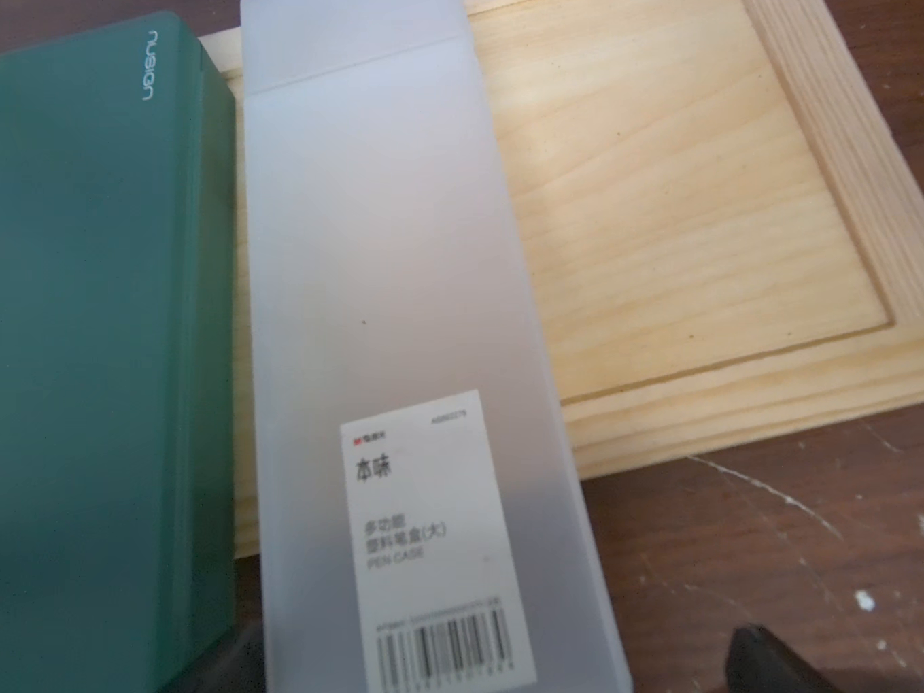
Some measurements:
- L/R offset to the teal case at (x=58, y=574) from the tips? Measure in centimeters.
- 10.1 cm to the left, roughly.
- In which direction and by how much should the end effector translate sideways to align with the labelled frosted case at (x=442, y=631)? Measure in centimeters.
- About 1.1 cm to the left, I think.
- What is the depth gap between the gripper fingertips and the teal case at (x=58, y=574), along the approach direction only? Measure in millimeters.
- About 11 mm along the axis.
